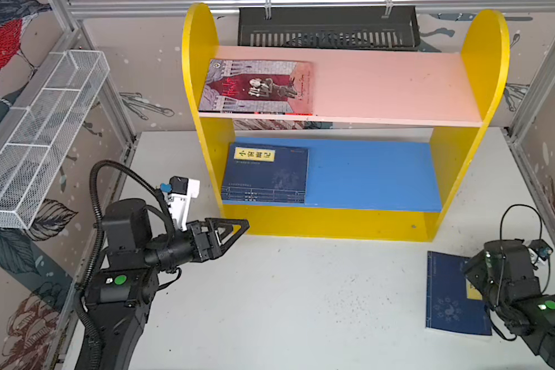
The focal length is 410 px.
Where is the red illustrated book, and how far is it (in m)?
(232, 85), 0.733 m
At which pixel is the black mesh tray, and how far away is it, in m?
(288, 28), 0.974 m
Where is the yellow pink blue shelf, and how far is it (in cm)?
(389, 133), 121.4 cm
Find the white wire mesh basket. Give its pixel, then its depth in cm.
(18, 183), 72.2 cm
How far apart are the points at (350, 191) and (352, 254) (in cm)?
16.5
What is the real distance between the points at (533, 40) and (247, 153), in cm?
77.7
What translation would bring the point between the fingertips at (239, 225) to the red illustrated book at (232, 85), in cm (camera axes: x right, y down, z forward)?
-1.3, -25.2, -0.2
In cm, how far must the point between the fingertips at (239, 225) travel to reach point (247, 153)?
24.7
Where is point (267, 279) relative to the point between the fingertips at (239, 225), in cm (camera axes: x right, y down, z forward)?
3.3, 15.2, 19.5
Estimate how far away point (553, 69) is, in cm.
107.9
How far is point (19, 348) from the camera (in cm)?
80.2
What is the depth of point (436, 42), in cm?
103.8
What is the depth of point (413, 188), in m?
0.914
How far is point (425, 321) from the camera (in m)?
0.864
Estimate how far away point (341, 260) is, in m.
0.961
